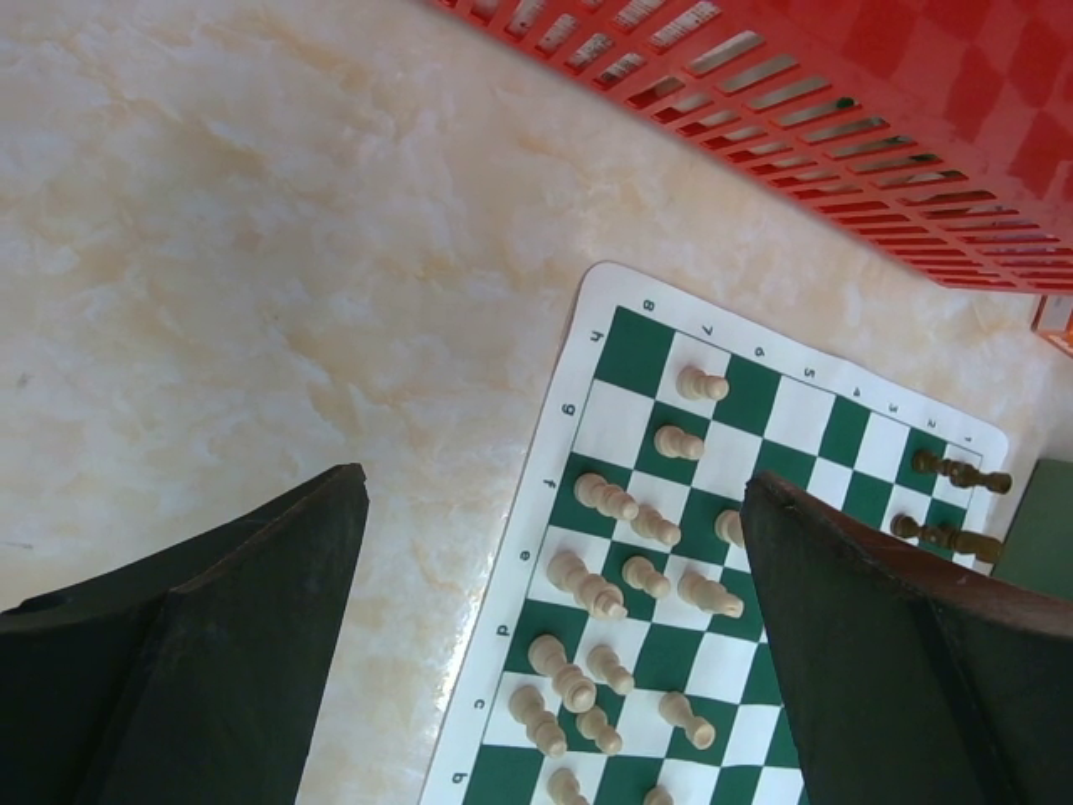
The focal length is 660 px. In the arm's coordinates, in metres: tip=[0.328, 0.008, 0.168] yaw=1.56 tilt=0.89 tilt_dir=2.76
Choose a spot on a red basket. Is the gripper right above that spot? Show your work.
Red basket: pixel (907, 118)
Where the gripper would land: (413, 430)
Gap right in the picture ≈ 0.145 m
Gap up in the picture ≈ 0.113 m
Picture right, in the arm's axes = (cos(yaw), sin(yaw)) = (cos(1.56), sin(1.56)) = (0.011, 1.000)
Picture up, in the arm's axes = (-sin(yaw), cos(yaw)) = (-1.000, 0.011)
Move = gap right × picture right + gap up × picture up = 0.145 × (0.011, 1.000) + 0.113 × (-1.000, 0.011) = (-0.111, 0.146) m
New position = tip + move = (0.328, 0.008) + (-0.111, 0.146) = (0.217, 0.154) m
Length of the move = √((-0.111)² + 0.146²) = 0.183 m
Lined up (within 0.02 m)? 0.183 ≥ 0.02, so no
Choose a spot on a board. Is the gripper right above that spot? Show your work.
Board: pixel (810, 418)
Where the gripper would land: (413, 430)
Gap right in the picture ≈ 0.226 m
Gap up in the picture ≈ -0.003 m
Picture right, in the arm's axes = (cos(yaw), sin(yaw)) = (cos(1.56), sin(1.56)) = (0.011, 1.000)
Picture up, in the arm's axes = (-sin(yaw), cos(yaw)) = (-1.000, 0.011)
Move = gap right × picture right + gap up × picture up = 0.226 × (0.011, 1.000) + (-0.003) × (-1.000, 0.011) = (0.005, 0.226) m
New position = tip + move = (0.328, 0.008) + (0.005, 0.226) = (0.333, 0.234) m
Length of the move = √(0.005² + 0.226²) = 0.226 m
Lined up (within 0.02 m)? 0.226 ≥ 0.02, so no
